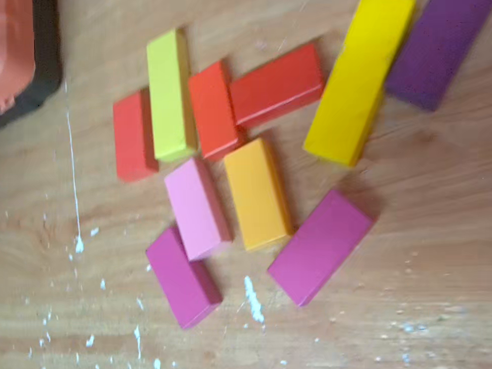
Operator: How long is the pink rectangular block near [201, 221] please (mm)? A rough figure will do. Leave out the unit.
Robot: 65
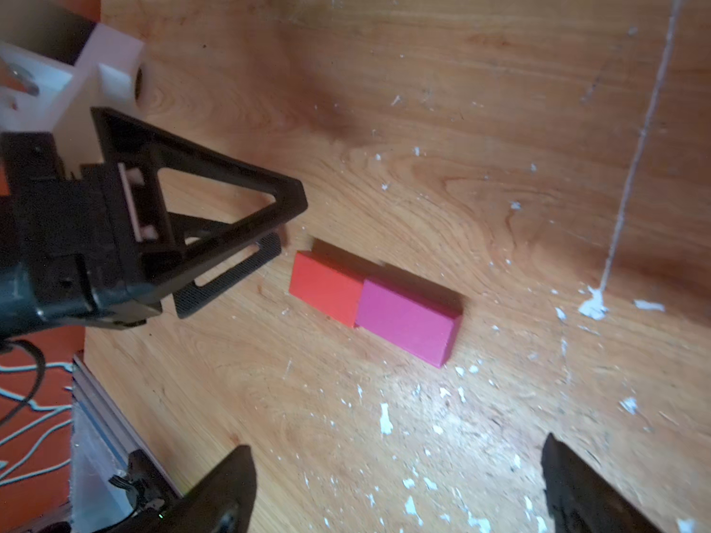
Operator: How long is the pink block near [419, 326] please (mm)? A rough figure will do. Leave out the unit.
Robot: 63
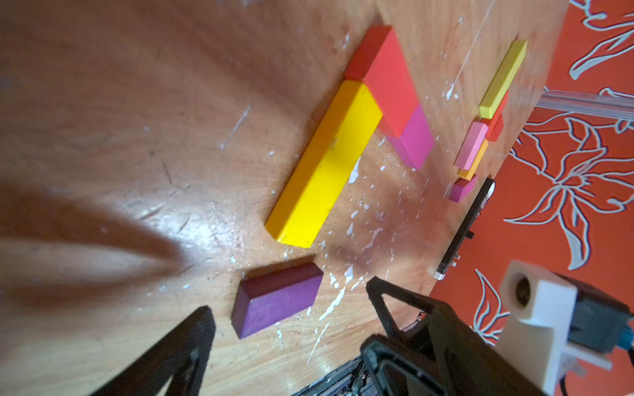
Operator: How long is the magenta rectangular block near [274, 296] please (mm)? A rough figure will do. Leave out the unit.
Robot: 63
